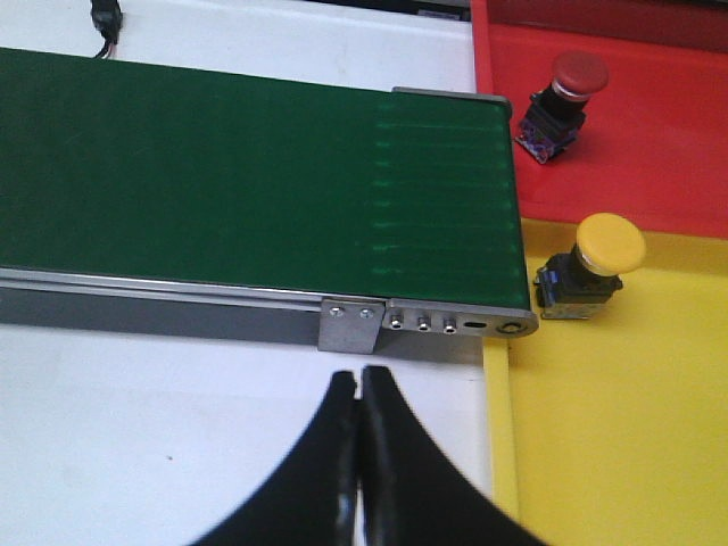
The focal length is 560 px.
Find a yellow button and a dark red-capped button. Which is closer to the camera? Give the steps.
Yellow button: pixel (610, 241), depth ≈ 30.6 cm
Dark red-capped button: pixel (580, 71), depth ≈ 37.3 cm
Comparison: 30.6 < 37.3
Closer: yellow button
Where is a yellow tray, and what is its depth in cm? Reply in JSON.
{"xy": [610, 455], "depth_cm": 32.2}
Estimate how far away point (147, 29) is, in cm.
46.7
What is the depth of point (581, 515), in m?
0.304
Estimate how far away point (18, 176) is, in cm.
29.8
